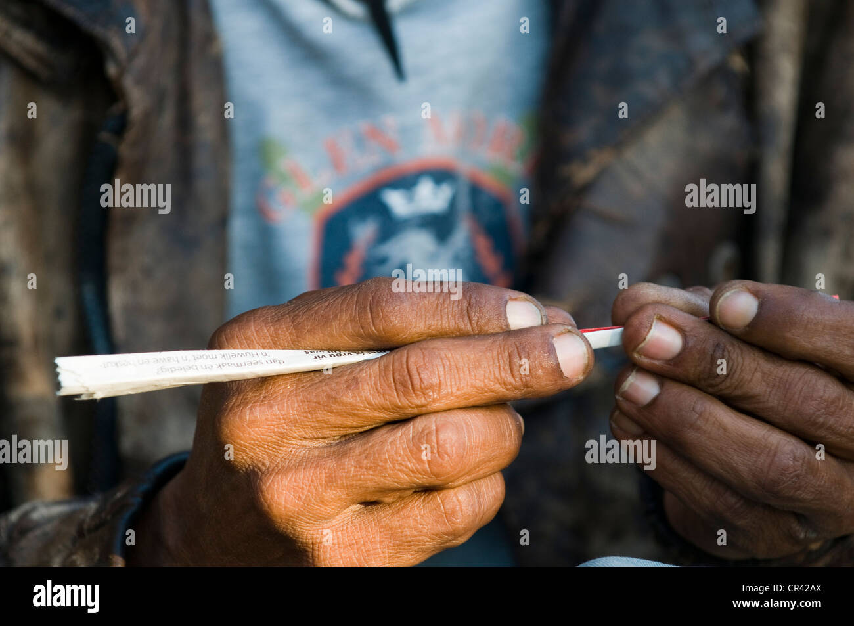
The length of the rolled newspaper strip at (x=213, y=364) is what? Use a full sentence. -> At its longest, the rolled newspaper strip at (x=213, y=364) measures roughly 145 mm.
I'd like the distance from the camera to the rolled newspaper strip at (x=213, y=364). Use a full sentence. -> The rolled newspaper strip at (x=213, y=364) lies at roughly 226 mm from the camera.
